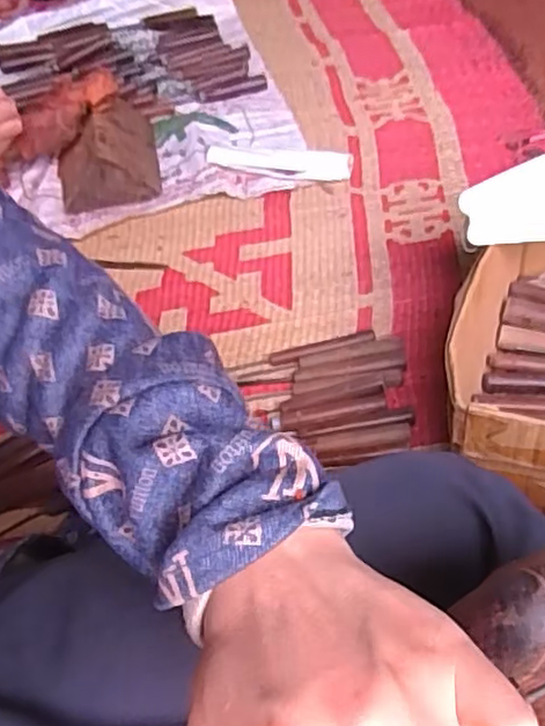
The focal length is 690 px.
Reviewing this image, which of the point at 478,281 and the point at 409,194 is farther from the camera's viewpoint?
the point at 409,194

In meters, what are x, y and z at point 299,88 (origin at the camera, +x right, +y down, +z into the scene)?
(0.050, -0.412, 1.170)

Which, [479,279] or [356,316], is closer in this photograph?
[479,279]

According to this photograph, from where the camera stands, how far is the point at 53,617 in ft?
1.167

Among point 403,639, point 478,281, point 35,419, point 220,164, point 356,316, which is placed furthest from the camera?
point 220,164

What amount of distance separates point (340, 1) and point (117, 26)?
387 mm

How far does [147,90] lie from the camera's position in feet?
3.922

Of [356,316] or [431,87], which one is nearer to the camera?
[356,316]

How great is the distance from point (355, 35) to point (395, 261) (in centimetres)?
56.5

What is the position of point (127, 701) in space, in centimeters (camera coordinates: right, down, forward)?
(-7.2, 16.8, 32.8)

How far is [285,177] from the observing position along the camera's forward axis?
1005 mm

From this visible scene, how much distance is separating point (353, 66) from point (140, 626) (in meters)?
1.060

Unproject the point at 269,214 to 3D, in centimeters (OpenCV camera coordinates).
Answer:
(0.1, -18.7, 96.7)

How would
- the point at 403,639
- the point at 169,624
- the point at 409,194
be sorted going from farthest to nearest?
the point at 409,194
the point at 169,624
the point at 403,639

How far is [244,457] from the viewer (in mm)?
218

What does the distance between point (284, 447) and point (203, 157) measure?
0.885 m

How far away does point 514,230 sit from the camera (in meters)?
0.627

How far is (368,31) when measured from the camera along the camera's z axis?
4.138 feet

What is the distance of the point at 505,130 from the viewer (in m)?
1.015

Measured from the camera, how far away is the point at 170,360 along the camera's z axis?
24.8cm

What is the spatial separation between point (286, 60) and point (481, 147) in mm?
399

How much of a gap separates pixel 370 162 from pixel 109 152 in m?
0.346

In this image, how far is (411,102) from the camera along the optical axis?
1089 mm
